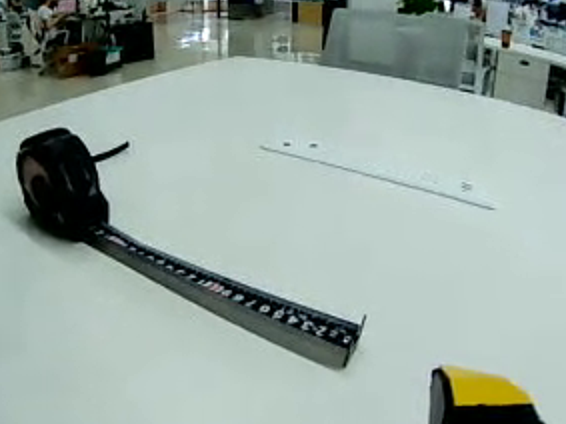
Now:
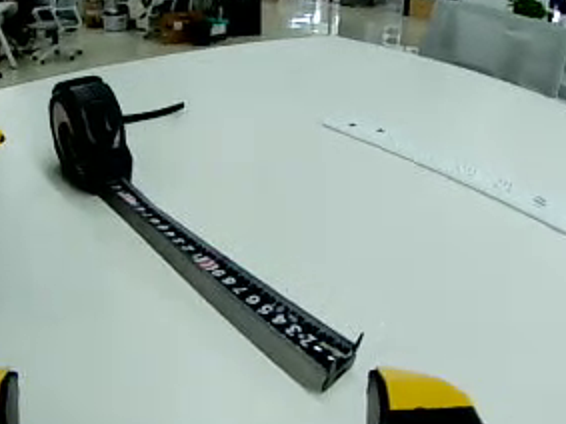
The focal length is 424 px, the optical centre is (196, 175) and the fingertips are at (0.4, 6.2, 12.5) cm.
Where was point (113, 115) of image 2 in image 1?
[88, 164]
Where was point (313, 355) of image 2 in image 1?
[331, 341]
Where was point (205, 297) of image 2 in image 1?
[219, 315]
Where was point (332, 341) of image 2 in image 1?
[341, 326]
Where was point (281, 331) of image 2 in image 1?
[297, 328]
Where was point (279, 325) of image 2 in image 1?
[294, 324]
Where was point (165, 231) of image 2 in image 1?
[162, 265]
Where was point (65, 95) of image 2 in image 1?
[37, 149]
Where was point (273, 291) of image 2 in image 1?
[279, 298]
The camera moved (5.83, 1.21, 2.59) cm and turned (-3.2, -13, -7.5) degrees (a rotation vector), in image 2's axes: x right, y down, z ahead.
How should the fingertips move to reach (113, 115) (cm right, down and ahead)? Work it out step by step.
Same point in image 1: (88, 164)
Lens distortion: small
Without the rotation = (88, 164) rotated by (3.2, 13, 7.5) degrees = (190, 133)
Disparity in x = 190 - 113 = 77 px
Pixels from centre = 190 - 196 = -6 px
Depth = (focal length × move right - pixels from centre × move ahead) / disparity = (424 × 5.83 - (-6) × 2.59) / 77 = (2471.92 - (-15.54)) / 77 = 2487.46 / 77 = 32.3 cm
Right of the camera ≈ -6.5 cm
Down from the camera ≈ -4.7 cm
From the fingertips = (right, down, depth) - fingertips = (-6.5, -4.7, 32.3) - (0.4, 6.2, 12.5) = (-6.9, -10.9, 19.8) cm
Between the fingers? no
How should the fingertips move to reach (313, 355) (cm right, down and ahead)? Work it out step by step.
Same point in image 1: (331, 341)
Lens distortion: large, but it has little effect on this depth
Without the rotation = (331, 341) rotated by (3.2, 13, 7.5) degrees = (418, 353)
Disparity in x = 418 - 313 = 105 px
Pixels from centre = 418 - 196 = 222 px
Depth = (focal length × move right - pixels from centre × move ahead) / disparity = (424 × 5.83 - 222 × 2.59) / 105 = (2471.92 - 574.98) / 105 = 1896.94 / 105 = 18.1 cm
Right of the camera ≈ 5.4 cm
Down from the camera ≈ 8.4 cm
From the fingertips = (right, down, depth) - fingertips = (5.4, 8.4, 18.1) - (0.4, 6.2, 12.5) = (5.0, 2.2, 5.6) cm
Between the fingers? no
